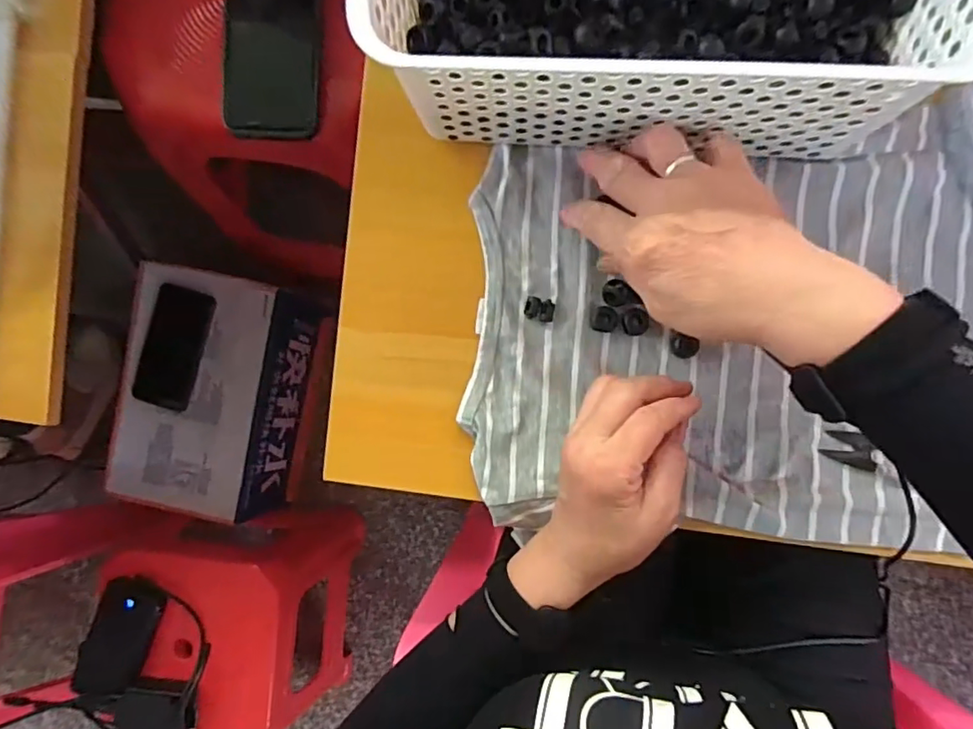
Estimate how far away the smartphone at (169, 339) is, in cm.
77.9
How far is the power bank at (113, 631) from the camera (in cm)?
69.8
